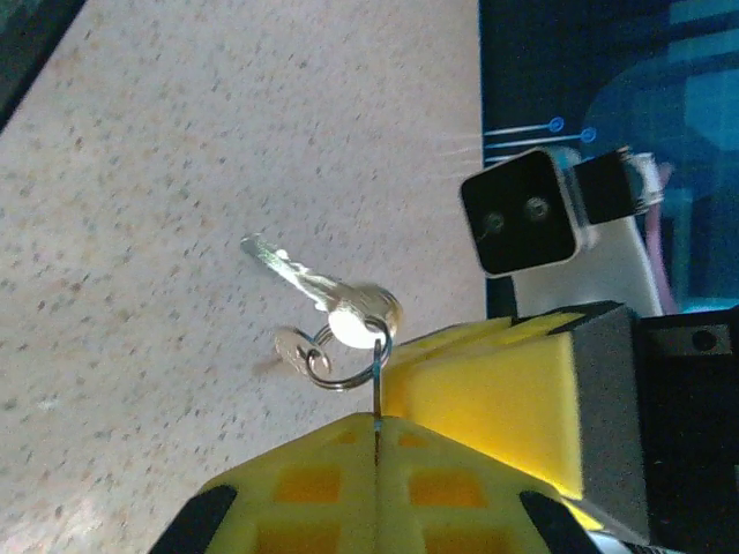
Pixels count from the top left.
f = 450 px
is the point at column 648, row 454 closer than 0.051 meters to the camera No
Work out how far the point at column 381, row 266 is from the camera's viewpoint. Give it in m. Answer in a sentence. The point at column 381, row 266 lies at roughly 0.351 meters from the camera.
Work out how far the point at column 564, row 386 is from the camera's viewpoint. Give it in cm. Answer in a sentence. The point at column 564, row 386 sits 9.6 centimeters from the camera.
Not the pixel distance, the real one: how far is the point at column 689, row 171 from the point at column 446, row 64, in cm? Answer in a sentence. From the point at column 689, row 171 to the point at column 446, row 64 it is 32.6 centimeters.
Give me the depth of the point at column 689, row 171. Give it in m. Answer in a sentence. The camera is separated from the point at column 689, row 171 by 0.534 meters.
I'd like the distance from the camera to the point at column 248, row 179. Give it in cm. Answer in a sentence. Seen from the camera, the point at column 248, row 179 lies at a depth of 22.5 centimeters.
